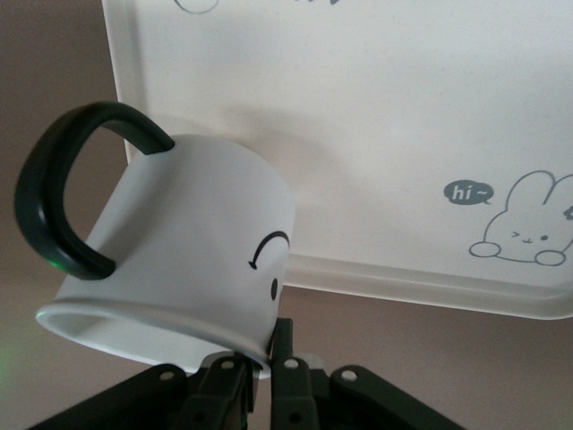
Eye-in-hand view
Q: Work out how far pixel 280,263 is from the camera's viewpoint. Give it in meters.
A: 0.156 m
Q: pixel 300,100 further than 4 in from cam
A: Yes
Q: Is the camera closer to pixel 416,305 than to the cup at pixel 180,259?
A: No
